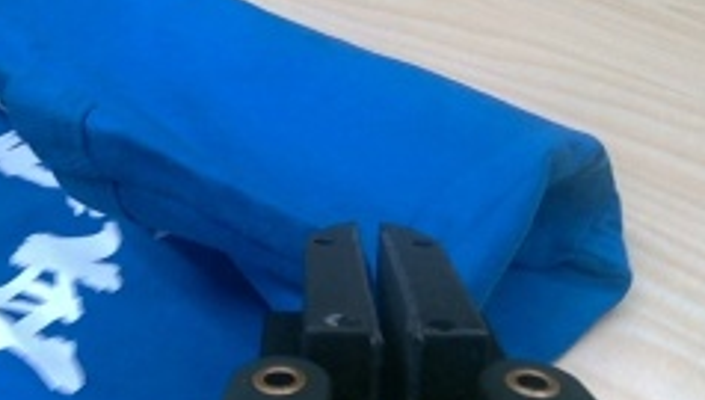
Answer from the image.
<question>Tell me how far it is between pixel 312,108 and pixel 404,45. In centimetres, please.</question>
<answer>About 9.1 centimetres, straight-line.</answer>
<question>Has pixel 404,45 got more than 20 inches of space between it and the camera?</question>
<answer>No</answer>
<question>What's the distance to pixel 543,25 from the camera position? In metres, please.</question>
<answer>Somewhere near 0.272 metres.</answer>
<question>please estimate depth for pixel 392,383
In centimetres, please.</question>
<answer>Roughly 7.7 centimetres.</answer>
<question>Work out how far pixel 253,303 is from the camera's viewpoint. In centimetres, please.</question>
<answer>16.8 centimetres or so.</answer>
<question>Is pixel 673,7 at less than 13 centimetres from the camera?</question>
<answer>No</answer>
